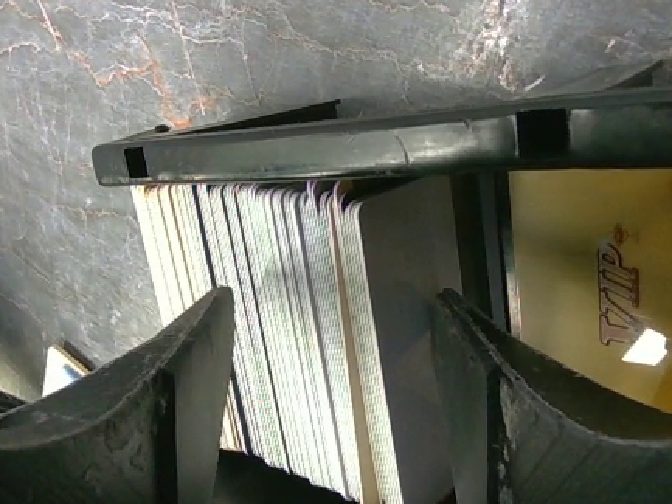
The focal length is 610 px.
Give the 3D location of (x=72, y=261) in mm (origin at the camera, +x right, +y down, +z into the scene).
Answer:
(-135, 5, 312)

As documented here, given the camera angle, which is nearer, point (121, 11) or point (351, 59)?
point (351, 59)

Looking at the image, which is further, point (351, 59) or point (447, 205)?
point (351, 59)

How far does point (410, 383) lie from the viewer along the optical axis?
149 millimetres

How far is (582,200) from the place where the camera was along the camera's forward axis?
0.500 ft

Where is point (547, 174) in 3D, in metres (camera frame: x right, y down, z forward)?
(0.054, -0.020, 0.155)

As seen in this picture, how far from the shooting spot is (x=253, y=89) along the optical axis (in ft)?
0.692

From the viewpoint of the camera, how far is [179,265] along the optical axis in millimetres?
173

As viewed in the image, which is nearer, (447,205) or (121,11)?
(447,205)

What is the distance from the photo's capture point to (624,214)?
14.8 centimetres

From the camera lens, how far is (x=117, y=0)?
23.4 cm

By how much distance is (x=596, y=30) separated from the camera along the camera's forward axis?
5.74 inches

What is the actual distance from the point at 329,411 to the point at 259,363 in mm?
24

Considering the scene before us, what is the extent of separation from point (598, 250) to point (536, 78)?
4.7 cm

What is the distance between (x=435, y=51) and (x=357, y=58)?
26mm

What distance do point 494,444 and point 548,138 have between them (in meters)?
0.043

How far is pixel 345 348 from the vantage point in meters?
0.144

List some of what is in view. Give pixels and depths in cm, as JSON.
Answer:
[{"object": "gold card", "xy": [629, 281], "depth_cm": 15.2}, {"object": "black tray", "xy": [311, 138], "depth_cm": 10.7}]
